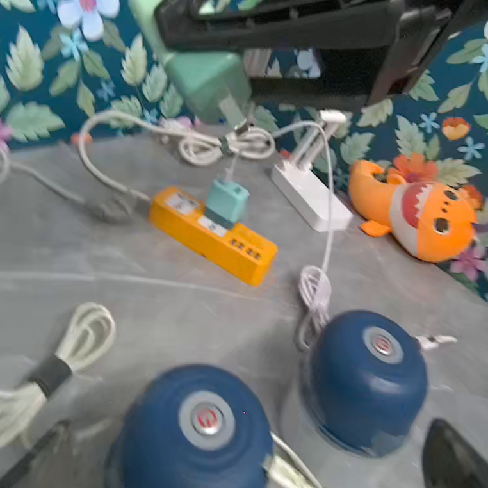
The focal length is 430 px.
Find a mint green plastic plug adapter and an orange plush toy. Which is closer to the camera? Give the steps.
Mint green plastic plug adapter: pixel (208, 75), depth ≈ 15.1 cm
Orange plush toy: pixel (426, 212), depth ≈ 62.3 cm
Compare the depths: 15.1 < 62.3
Answer: mint green plastic plug adapter
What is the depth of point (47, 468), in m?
0.080
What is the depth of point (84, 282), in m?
0.419
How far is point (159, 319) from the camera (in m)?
0.412
